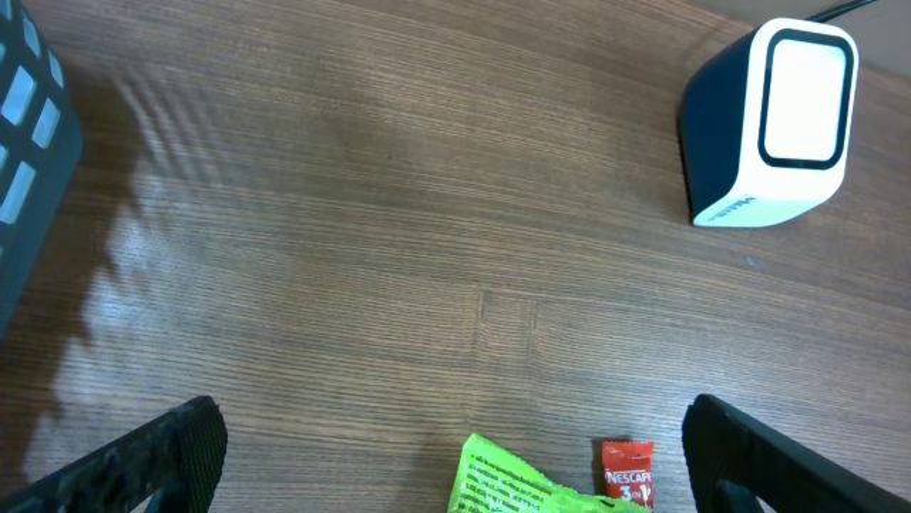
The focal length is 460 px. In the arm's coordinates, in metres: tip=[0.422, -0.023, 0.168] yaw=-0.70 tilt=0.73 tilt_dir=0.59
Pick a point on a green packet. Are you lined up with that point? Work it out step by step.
Green packet: at (501, 485)
Spot straight below the gripper: (378, 389)
Error right in the picture ≈ 0.065 m
Error up in the picture ≈ -0.048 m
Picture right, in the arm's axes = (cos(yaw), sin(yaw)) = (cos(-0.70), sin(-0.70)) = (0.765, -0.644)
Picture up, in the arm's axes = (-sin(yaw), cos(yaw)) = (0.644, 0.765)
Move = error right × picture right + error up × picture up = 0.065 × (0.765, -0.644) + (-0.048) × (0.644, 0.765) = (0.019, -0.079) m
Goal = tip + move = (0.422, -0.023) + (0.019, -0.079) = (0.441, -0.102) m
Length of the move = √(0.019² + (-0.079)²) = 0.081 m
Lined up (within 0.02 m)? 0.081 ≥ 0.02, so no
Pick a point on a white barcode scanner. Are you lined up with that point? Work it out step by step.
White barcode scanner: at (766, 106)
Spot straight below the gripper: (378, 389)
Error right in the picture ≈ 0.227 m
Error up in the picture ≈ 0.176 m
Picture right, in the arm's axes = (cos(yaw), sin(yaw)) = (cos(-0.70), sin(-0.70)) = (0.765, -0.644)
Picture up, in the arm's axes = (-sin(yaw), cos(yaw)) = (0.644, 0.765)
Move = error right × picture right + error up × picture up = 0.227 × (0.765, -0.644) + 0.176 × (0.644, 0.765) = (0.287, -0.012) m
Goal = tip + move = (0.422, -0.023) + (0.287, -0.012) = (0.709, -0.035) m
Length of the move = √(0.287² + (-0.012)²) = 0.287 m
Lined up (within 0.02 m)? 0.287 ≥ 0.02, so no
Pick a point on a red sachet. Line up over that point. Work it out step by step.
Red sachet: at (624, 456)
Spot straight below the gripper: (378, 389)
Error right in the picture ≈ 0.154 m
Error up in the picture ≈ -0.040 m
Picture right, in the arm's axes = (cos(yaw), sin(yaw)) = (cos(-0.70), sin(-0.70)) = (0.765, -0.644)
Picture up, in the arm's axes = (-sin(yaw), cos(yaw)) = (0.644, 0.765)
Move = error right × picture right + error up × picture up = 0.154 × (0.765, -0.644) + (-0.040) × (0.644, 0.765) = (0.092, -0.130) m
Goal = tip + move = (0.422, -0.023) + (0.092, -0.130) = (0.514, -0.153) m
Length of the move = √(0.092² + (-0.130)²) = 0.159 m
Lined up before moving (within 0.02 m)? 0.159 ≥ 0.02, so no
